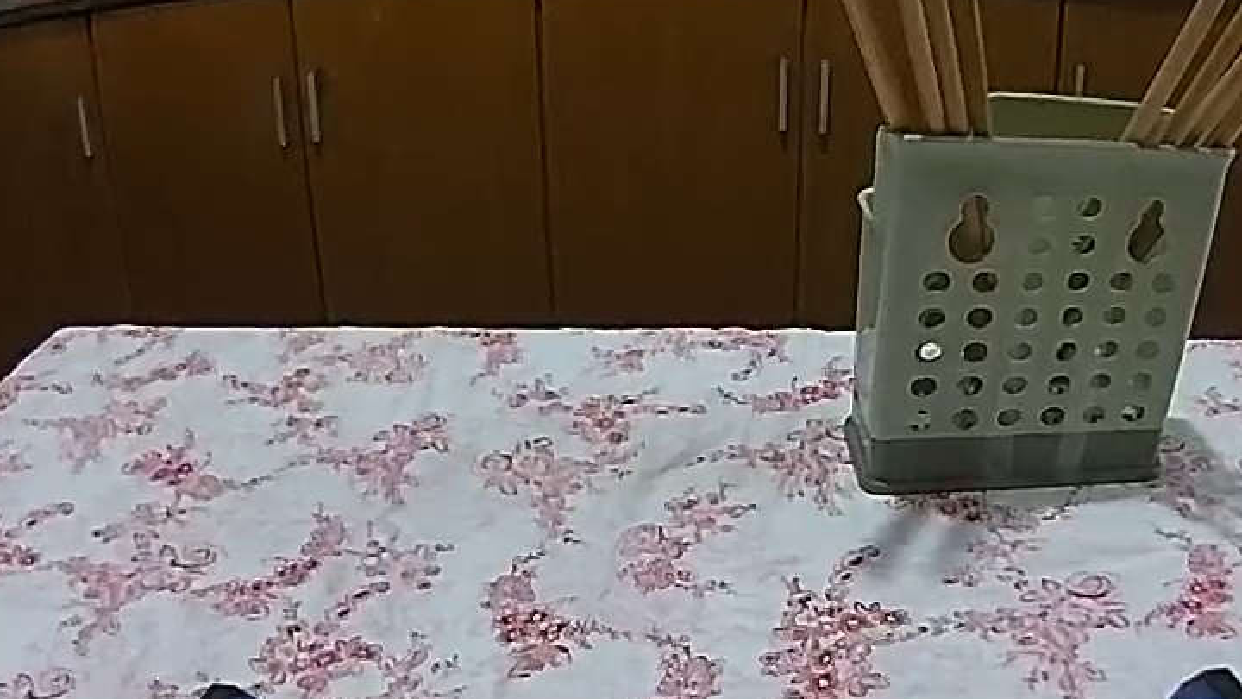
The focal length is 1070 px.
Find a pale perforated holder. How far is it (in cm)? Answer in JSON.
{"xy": [1027, 263], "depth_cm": 37.3}
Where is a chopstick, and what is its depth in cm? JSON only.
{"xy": [873, 59], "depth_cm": 32.9}
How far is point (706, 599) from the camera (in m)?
0.356
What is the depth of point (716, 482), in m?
0.421
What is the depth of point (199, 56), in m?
1.473
